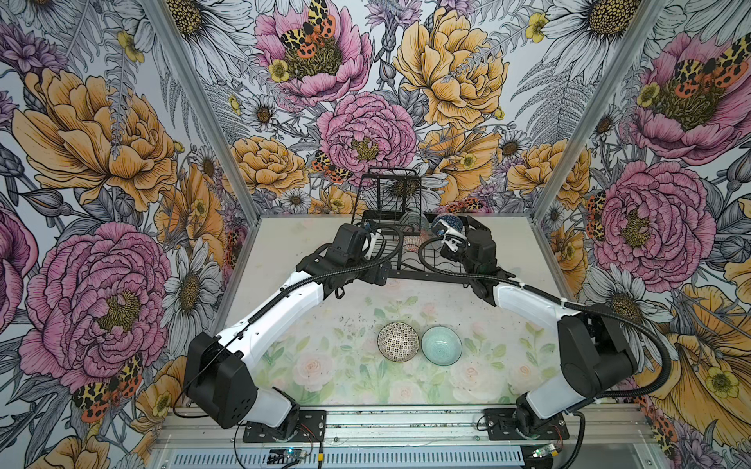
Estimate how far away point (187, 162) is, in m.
0.859
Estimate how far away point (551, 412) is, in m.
0.608
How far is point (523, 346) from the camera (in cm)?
89.7
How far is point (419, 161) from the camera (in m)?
1.081
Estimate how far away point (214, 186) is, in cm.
99.9
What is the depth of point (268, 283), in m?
1.039
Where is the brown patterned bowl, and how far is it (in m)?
(397, 341), 0.890 m
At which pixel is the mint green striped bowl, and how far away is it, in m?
(441, 345), 0.879 m
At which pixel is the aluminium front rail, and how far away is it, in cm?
(345, 425), 76.9 cm
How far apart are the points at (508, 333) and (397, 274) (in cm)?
39.5
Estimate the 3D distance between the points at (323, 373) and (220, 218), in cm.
63.6
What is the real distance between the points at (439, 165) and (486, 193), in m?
0.247
